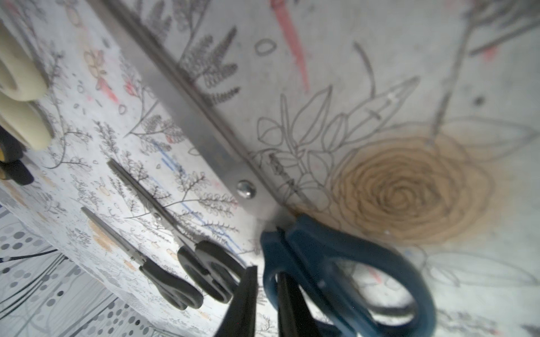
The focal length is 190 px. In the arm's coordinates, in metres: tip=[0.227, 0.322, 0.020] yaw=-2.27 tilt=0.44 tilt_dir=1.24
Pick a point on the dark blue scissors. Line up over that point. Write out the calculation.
Dark blue scissors: at (304, 248)
Going straight down, the gripper lands at: (268, 276)
Gap right in the image ≈ 0.014 m
Gap up in the image ≈ 0.026 m
Image right, in the arm's axes = (cos(yaw), sin(yaw)) = (cos(-2.27), sin(-2.27)) = (-0.644, -0.765)
Image up, in the arm's axes = (-sin(yaw), cos(yaw)) = (0.765, -0.644)
Move = gap right × image right + gap up × image up = 0.014 × (-0.644, -0.765) + 0.026 × (0.765, -0.644) = (0.011, -0.027) m
Goal = tip + move = (0.227, 0.322) + (0.011, -0.027) = (0.238, 0.295) m
Length of the move = √(0.011² + (-0.027)²) = 0.029 m
Lined up already (within 0.02 m)? 0.029 ≥ 0.02, so no
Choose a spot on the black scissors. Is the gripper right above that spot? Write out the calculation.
Black scissors: at (180, 294)
Going straight down, the gripper lands at: (268, 276)
Gap right in the image ≈ -0.094 m
Gap up in the image ≈ -0.108 m
Image right, in the arm's axes = (cos(yaw), sin(yaw)) = (cos(-2.27), sin(-2.27)) = (-0.644, -0.765)
Image up, in the arm's axes = (-sin(yaw), cos(yaw)) = (0.765, -0.644)
Move = gap right × image right + gap up × image up = -0.094 × (-0.644, -0.765) + (-0.108) × (0.765, -0.644) = (-0.022, 0.141) m
Goal = tip + move = (0.227, 0.322) + (-0.022, 0.141) = (0.205, 0.463) m
Length of the move = √((-0.022)² + 0.141²) = 0.143 m
Lined up (within 0.02 m)? 0.143 ≥ 0.02, so no
